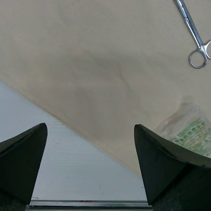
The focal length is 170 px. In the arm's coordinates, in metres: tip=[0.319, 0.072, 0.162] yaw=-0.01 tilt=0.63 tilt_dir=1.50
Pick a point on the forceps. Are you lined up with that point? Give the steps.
Forceps: at (196, 39)
Spot straight below the gripper: (91, 96)
Offset right in the picture ≈ 0.167 m
Offset up in the picture ≈ 0.091 m
Picture right, in the arm's axes = (cos(yaw), sin(yaw)) = (cos(-0.01), sin(-0.01)) = (1.000, -0.010)
Picture up, in the arm's axes = (-sin(yaw), cos(yaw)) = (0.010, 1.000)
Move = offset right × picture right + offset up × picture up = 0.167 × (1.000, -0.010) + 0.091 × (0.010, 1.000) = (0.168, 0.089) m
Goal = tip + move = (0.319, 0.072) + (0.168, 0.089) = (0.487, 0.161) m
Length of the move = √(0.168² + 0.089²) = 0.190 m
Lined up (within 0.02 m)? 0.190 ≥ 0.02, so no
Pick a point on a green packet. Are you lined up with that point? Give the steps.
Green packet: at (196, 132)
Spot straight below the gripper: (91, 96)
Offset right in the picture ≈ 0.175 m
Offset up in the picture ≈ -0.056 m
Picture right, in the arm's axes = (cos(yaw), sin(yaw)) = (cos(-0.01), sin(-0.01)) = (1.000, -0.010)
Picture up, in the arm's axes = (-sin(yaw), cos(yaw)) = (0.010, 1.000)
Move = offset right × picture right + offset up × picture up = 0.175 × (1.000, -0.010) + (-0.056) × (0.010, 1.000) = (0.174, -0.058) m
Goal = tip + move = (0.319, 0.072) + (0.174, -0.058) = (0.493, 0.014) m
Length of the move = √(0.174² + (-0.058)²) = 0.183 m
Lined up (within 0.02 m)? 0.183 ≥ 0.02, so no
